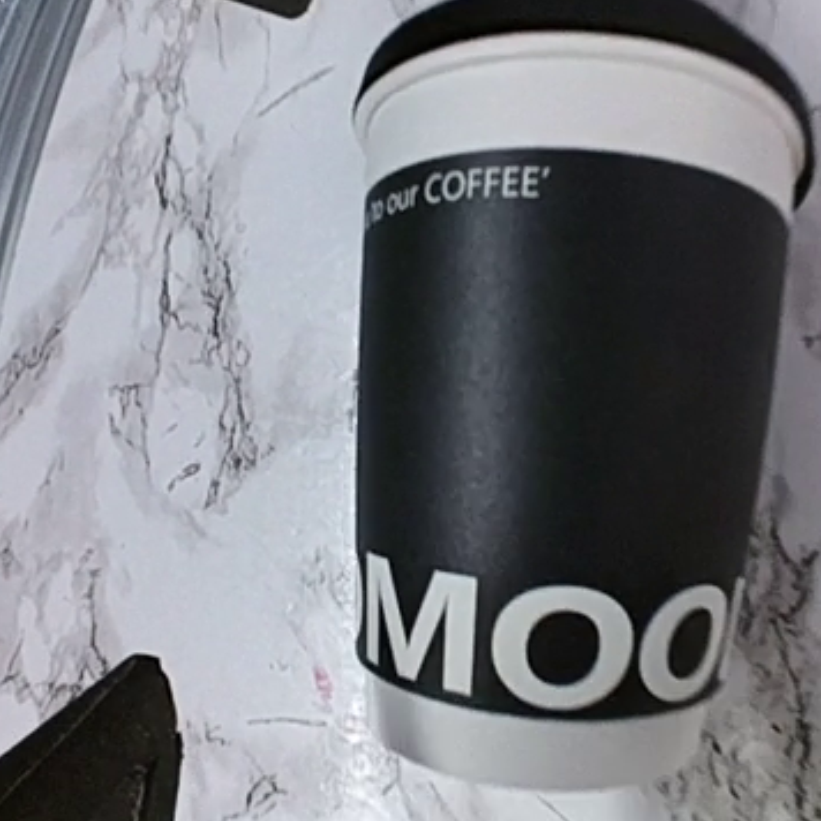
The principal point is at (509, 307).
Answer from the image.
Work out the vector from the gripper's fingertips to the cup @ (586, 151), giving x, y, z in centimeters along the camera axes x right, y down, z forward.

1.0, -7.3, 1.5

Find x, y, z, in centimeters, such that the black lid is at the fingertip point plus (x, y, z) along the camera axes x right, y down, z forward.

1.0, -9.7, 1.8

